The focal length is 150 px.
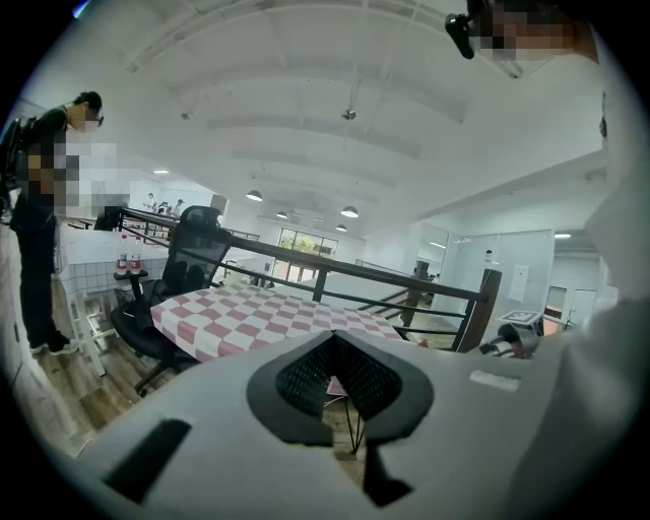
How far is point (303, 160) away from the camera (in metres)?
4.106

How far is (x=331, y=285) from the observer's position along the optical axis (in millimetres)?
2447

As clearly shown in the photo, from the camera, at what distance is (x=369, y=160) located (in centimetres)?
359.5

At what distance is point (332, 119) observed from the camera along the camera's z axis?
2.610m

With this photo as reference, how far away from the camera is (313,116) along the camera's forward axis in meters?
2.601

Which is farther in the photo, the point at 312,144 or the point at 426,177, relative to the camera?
the point at 312,144

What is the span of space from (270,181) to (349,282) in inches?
183.85

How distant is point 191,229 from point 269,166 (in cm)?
467.6

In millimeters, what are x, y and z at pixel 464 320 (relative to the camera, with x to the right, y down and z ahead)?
(1328, 599, 1151)

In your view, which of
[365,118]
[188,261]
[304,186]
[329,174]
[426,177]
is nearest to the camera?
[188,261]

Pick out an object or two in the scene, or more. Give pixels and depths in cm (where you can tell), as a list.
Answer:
- checked table [254, 314]: 63.8 cm
- person [36, 202]

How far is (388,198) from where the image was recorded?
4708 millimetres

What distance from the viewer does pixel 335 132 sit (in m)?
2.947

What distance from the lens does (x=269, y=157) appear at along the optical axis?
405.3 cm

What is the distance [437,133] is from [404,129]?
2.170 ft

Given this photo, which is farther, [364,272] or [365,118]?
[365,118]

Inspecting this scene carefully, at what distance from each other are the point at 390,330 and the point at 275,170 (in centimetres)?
553.9

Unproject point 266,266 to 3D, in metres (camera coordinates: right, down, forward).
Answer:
(-2.959, 0.356, 7.074)
